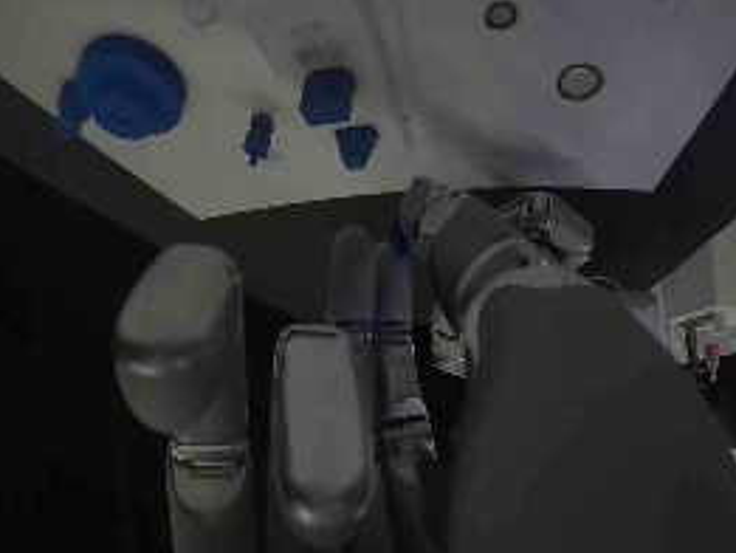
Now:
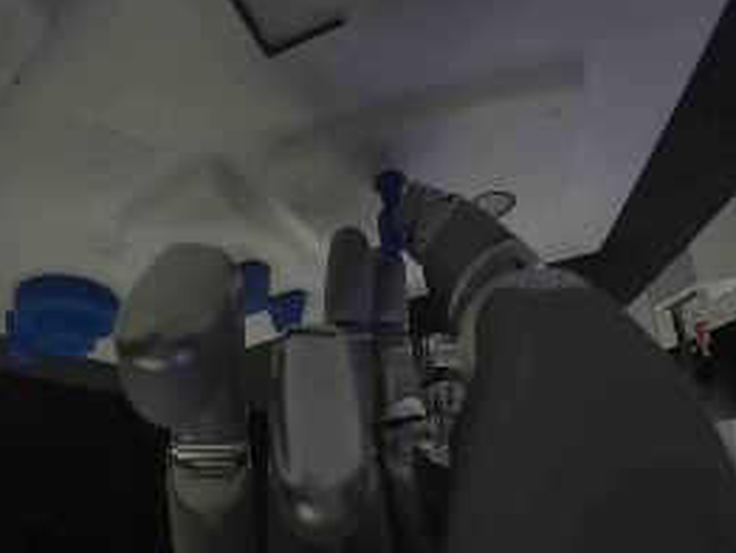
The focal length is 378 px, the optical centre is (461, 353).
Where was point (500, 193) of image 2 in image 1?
[590, 68]
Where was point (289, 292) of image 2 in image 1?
[363, 125]
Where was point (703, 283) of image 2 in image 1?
[721, 307]
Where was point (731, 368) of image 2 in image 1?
[733, 401]
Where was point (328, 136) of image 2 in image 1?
out of view
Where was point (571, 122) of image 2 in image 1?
[671, 13]
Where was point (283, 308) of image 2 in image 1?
[353, 144]
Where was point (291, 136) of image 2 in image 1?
out of view
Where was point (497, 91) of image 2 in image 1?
out of view
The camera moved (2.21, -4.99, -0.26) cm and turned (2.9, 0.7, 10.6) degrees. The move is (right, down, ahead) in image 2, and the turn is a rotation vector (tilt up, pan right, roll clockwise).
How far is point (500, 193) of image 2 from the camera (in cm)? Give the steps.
Match in image 1: (590, 68)
Lens distortion: too large to triangulate
Depth by eye ≈ 15.9 cm
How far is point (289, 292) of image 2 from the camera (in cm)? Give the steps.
Match in image 1: (363, 125)
Lens distortion: too large to triangulate
Depth by eye ≈ 19.8 cm
